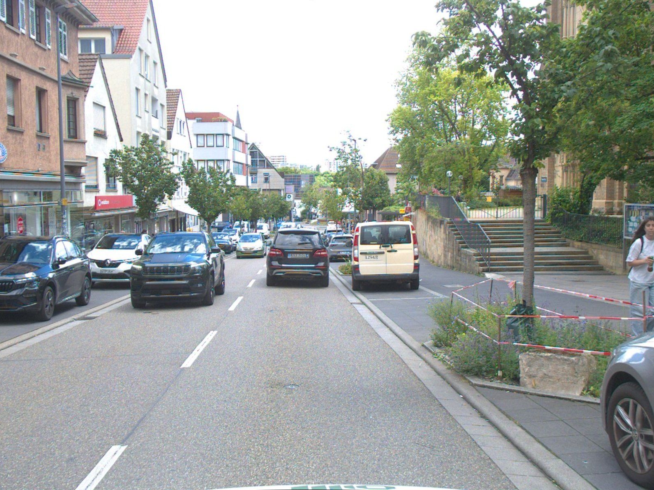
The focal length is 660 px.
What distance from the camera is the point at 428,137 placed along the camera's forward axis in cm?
5028

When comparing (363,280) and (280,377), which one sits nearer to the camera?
(280,377)

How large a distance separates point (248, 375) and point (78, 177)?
22.3m

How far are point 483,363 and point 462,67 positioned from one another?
130 inches

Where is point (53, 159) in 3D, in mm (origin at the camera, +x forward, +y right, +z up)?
(24924, -10459, 3120)

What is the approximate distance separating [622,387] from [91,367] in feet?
19.8

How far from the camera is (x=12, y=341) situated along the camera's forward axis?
1015 centimetres

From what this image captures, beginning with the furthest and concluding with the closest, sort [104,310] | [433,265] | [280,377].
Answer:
[433,265]
[104,310]
[280,377]

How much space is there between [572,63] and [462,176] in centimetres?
4316

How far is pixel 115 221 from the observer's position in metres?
39.4

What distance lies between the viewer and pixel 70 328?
11698mm

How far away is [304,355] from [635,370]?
16.6 ft

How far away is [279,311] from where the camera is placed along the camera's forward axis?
44.5 feet

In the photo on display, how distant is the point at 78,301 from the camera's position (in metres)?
14.9

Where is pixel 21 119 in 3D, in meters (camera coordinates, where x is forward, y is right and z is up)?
(22.07, -10.34, 4.07)

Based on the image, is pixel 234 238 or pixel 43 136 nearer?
pixel 43 136

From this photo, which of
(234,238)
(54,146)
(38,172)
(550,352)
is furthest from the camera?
(234,238)

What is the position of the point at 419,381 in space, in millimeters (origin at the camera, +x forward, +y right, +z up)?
(7205, 999, -1409)

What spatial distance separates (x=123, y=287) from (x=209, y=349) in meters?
11.5

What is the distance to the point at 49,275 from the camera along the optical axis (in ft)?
40.7

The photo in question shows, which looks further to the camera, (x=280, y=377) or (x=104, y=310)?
(x=104, y=310)

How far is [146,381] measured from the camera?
7001 mm

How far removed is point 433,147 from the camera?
49.9m
